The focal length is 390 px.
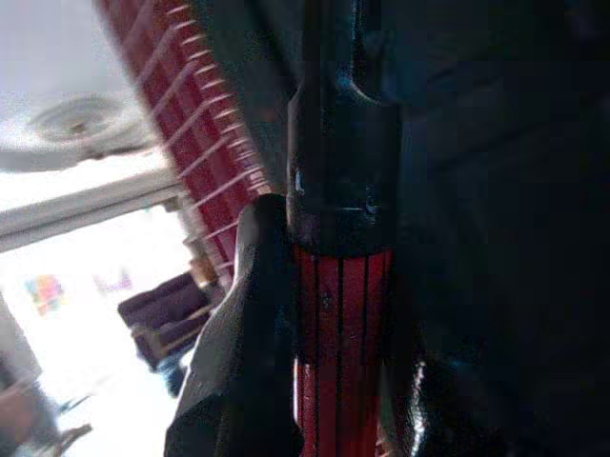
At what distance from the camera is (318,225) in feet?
0.233

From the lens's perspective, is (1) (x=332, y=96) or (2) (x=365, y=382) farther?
(2) (x=365, y=382)

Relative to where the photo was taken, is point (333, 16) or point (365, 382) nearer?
point (333, 16)

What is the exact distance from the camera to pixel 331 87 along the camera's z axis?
0.211ft

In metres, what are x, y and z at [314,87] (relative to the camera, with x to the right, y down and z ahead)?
(0.001, -0.024, 0.065)

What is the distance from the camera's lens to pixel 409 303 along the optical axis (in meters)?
0.077

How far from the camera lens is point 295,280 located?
0.248 ft

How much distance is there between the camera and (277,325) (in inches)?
2.56

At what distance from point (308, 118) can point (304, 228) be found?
20 mm

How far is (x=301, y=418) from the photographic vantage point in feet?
0.292

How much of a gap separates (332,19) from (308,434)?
8.7 cm

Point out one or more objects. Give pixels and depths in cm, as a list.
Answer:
- ribbed red dustpan handle [338,352]: 8.0 cm

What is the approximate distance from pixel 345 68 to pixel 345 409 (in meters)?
0.071

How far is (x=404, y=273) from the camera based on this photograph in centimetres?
7.9

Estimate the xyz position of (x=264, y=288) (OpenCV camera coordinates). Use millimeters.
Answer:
(-8, 11, 69)

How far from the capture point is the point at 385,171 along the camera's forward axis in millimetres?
69

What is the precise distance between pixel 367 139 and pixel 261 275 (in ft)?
0.100
